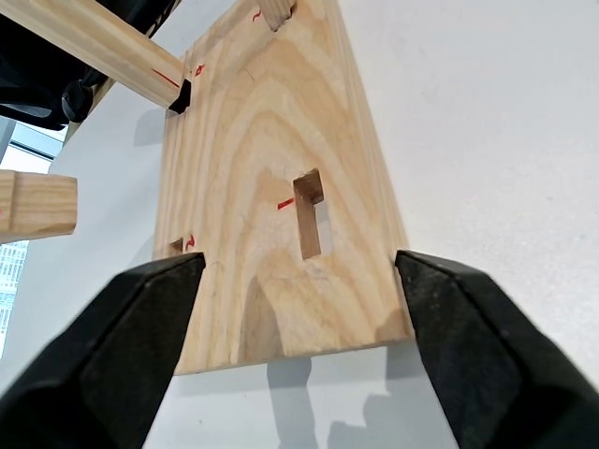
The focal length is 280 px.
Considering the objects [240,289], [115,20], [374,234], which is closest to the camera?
[374,234]

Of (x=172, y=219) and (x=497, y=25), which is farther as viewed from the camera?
(x=172, y=219)

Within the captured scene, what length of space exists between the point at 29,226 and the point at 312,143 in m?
0.142

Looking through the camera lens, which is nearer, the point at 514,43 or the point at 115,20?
the point at 514,43

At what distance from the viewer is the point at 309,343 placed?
0.095 metres

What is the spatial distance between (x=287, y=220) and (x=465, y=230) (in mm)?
65

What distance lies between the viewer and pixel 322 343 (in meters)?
0.093

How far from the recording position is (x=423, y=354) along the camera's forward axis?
8.0 centimetres

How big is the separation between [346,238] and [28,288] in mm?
517

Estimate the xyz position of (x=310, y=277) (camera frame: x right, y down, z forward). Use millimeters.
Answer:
(4, 13, 102)

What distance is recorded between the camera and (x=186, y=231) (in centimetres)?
15.6

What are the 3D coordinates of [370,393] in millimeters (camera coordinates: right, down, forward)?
(26, 55, 104)

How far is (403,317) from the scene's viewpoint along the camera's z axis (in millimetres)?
88

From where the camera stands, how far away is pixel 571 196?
0.085 meters

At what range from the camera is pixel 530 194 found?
9.1cm

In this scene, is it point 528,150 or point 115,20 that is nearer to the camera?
point 528,150

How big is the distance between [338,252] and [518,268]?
56mm

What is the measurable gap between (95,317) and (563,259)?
0.398 ft

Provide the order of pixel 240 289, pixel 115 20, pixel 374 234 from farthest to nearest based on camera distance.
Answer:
1. pixel 115 20
2. pixel 240 289
3. pixel 374 234

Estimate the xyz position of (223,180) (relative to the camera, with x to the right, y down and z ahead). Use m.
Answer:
(-0.040, -0.032, 0.149)

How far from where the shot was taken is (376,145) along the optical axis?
0.123 meters

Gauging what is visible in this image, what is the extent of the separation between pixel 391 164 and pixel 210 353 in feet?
0.369

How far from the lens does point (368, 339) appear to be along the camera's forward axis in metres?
0.085
